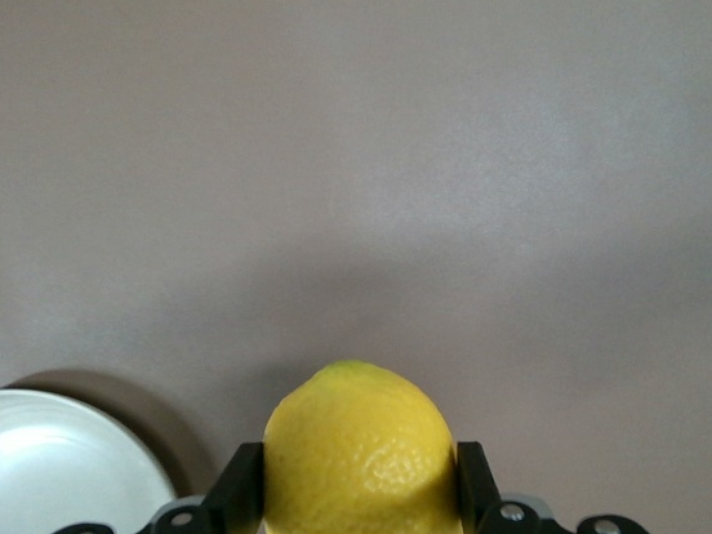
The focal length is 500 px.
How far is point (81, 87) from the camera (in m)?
0.302
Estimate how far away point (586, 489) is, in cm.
31.3
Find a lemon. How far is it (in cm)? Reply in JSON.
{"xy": [360, 486], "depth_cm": 12.8}
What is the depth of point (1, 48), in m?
0.301
